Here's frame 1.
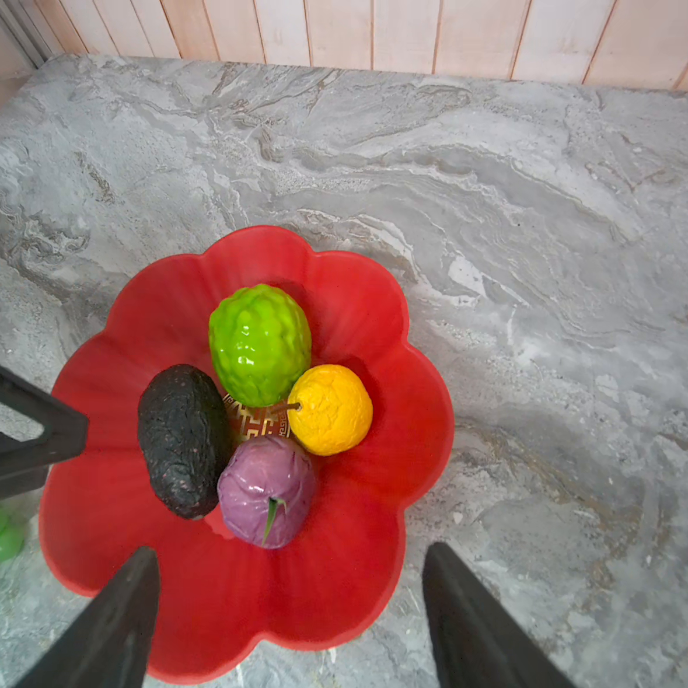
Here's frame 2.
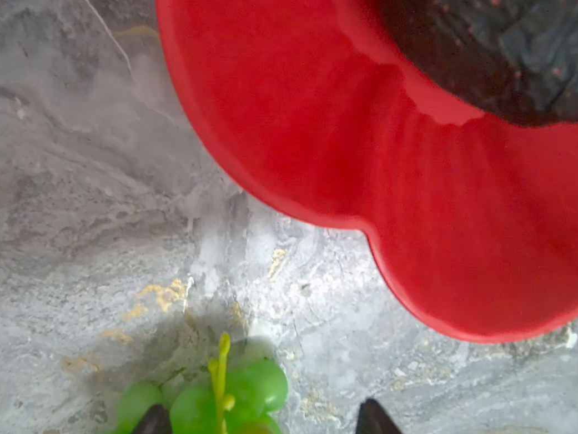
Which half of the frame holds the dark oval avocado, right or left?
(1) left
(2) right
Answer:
2
